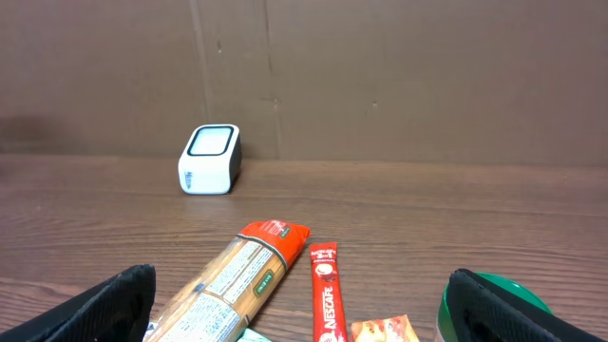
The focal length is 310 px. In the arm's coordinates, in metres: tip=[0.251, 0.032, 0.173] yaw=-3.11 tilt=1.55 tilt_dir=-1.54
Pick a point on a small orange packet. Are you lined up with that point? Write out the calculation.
Small orange packet: pixel (385, 328)
Where the gripper would land, going straight down: below the image
Offset right in the image ≈ 0.061 m
Offset up in the image ≈ 0.100 m
Image right, in the arm's axes = (cos(yaw), sin(yaw)) = (cos(-3.11), sin(-3.11)) = (-1.000, -0.032)
Image up, in the arm's axes = (-sin(yaw), cos(yaw)) = (0.032, -1.000)
Move = offset right × image right + offset up × image up = 0.061 × (-1.000, -0.032) + 0.100 × (0.032, -1.000) = (-0.058, -0.102) m
New position = tip + move = (0.251, 0.032) + (-0.058, -0.102) = (0.193, -0.070) m
Length of the move = √((-0.058)² + (-0.102)²) = 0.117 m
Lined up (within 0.02 m)? 0.117 ≥ 0.02, so no
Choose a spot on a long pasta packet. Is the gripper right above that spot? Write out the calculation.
Long pasta packet: pixel (207, 313)
Where the gripper would land, going straight down: below the image
Offset right in the image ≈ -0.088 m
Offset up in the image ≈ 0.111 m
Image right, in the arm's axes = (cos(yaw), sin(yaw)) = (cos(-3.11), sin(-3.11)) = (-1.000, -0.032)
Image up, in the arm's axes = (-sin(yaw), cos(yaw)) = (0.032, -1.000)
Move = offset right × image right + offset up × image up = -0.088 × (-1.000, -0.032) + 0.111 × (0.032, -1.000) = (0.092, -0.108) m
New position = tip + move = (0.251, 0.032) + (0.092, -0.108) = (0.343, -0.076) m
Length of the move = √(0.092² + (-0.108)²) = 0.142 m
Lined up (within 0.02 m)? 0.142 ≥ 0.02, so no
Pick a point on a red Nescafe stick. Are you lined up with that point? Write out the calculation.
Red Nescafe stick: pixel (328, 310)
Where the gripper would land, going straight down: below the image
Offset right in the image ≈ 0.017 m
Offset up in the image ≈ 0.135 m
Image right, in the arm's axes = (cos(yaw), sin(yaw)) = (cos(-3.11), sin(-3.11)) = (-1.000, -0.032)
Image up, in the arm's axes = (-sin(yaw), cos(yaw)) = (0.032, -1.000)
Move = offset right × image right + offset up × image up = 0.017 × (-1.000, -0.032) + 0.135 × (0.032, -1.000) = (-0.013, -0.136) m
New position = tip + move = (0.251, 0.032) + (-0.013, -0.136) = (0.238, -0.104) m
Length of the move = √((-0.013)² + (-0.136)²) = 0.137 m
Lined up (within 0.02 m)? 0.137 ≥ 0.02, so no
